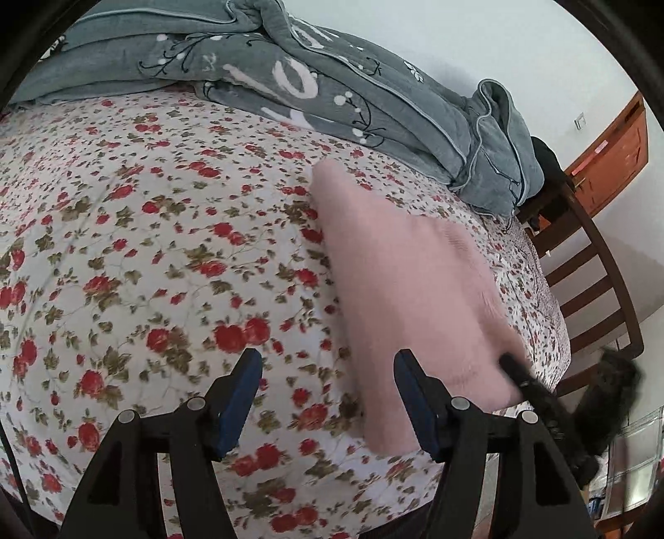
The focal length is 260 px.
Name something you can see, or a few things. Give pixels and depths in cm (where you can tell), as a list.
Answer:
- rumpled grey quilt (332,82): 35.3 cm
- wooden chair (586,296)
- floral bedsheet (145,232): 17.6 cm

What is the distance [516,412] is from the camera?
0.293 metres

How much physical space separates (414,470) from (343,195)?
293 mm

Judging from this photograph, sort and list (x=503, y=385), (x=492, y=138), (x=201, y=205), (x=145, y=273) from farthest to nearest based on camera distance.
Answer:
(x=492, y=138)
(x=201, y=205)
(x=503, y=385)
(x=145, y=273)

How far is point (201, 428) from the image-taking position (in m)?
0.063

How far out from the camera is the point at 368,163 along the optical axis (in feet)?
1.435

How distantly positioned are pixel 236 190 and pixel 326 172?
0.103 m

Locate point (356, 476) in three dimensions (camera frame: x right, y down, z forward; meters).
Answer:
(0.024, 0.160, 0.173)

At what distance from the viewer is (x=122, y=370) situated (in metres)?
0.121

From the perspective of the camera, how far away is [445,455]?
5.9 centimetres

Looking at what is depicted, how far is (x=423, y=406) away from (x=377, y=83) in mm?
527

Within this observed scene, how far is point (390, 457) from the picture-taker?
0.617 feet

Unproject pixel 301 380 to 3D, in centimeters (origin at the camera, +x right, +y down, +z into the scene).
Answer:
(-1.9, 6.8, 17.8)

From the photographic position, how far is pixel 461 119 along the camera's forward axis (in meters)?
0.475

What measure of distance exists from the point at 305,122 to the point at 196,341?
417mm

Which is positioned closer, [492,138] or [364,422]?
[364,422]

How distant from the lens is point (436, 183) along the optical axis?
0.550 m
